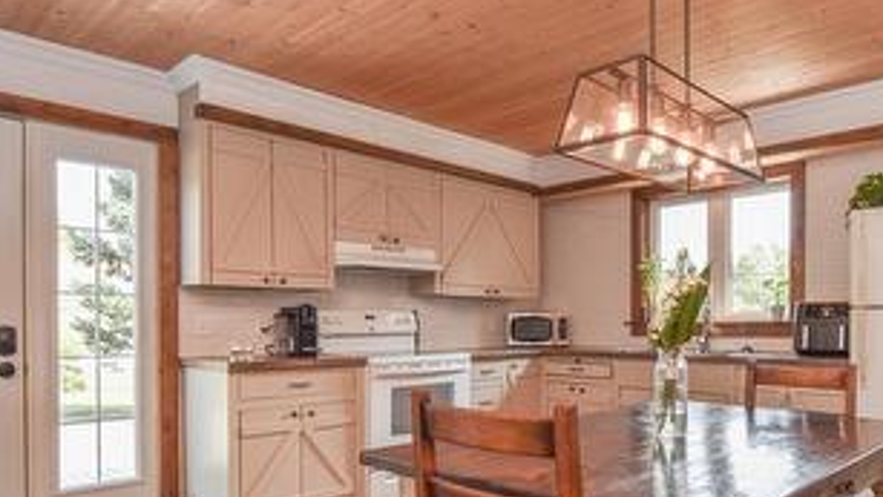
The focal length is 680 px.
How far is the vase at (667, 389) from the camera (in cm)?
216.2
